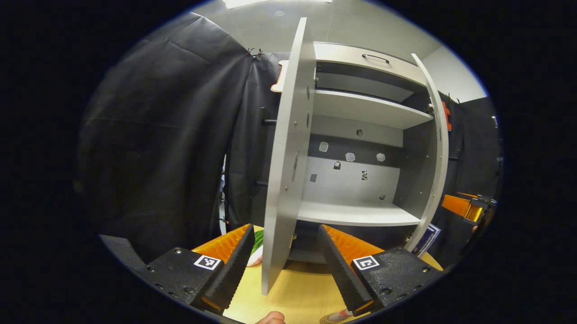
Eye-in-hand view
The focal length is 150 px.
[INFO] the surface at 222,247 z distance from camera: 9 cm
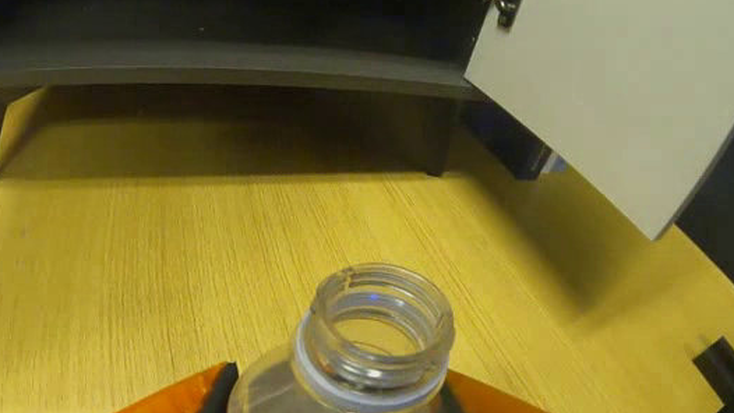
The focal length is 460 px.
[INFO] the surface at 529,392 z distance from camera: 26 cm
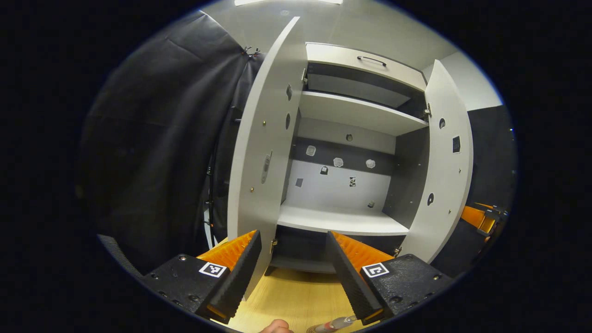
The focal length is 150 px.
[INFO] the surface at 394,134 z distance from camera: 56 cm
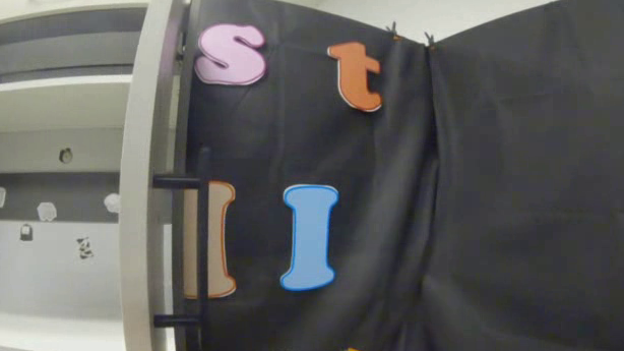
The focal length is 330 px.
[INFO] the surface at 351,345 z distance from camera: 78 cm
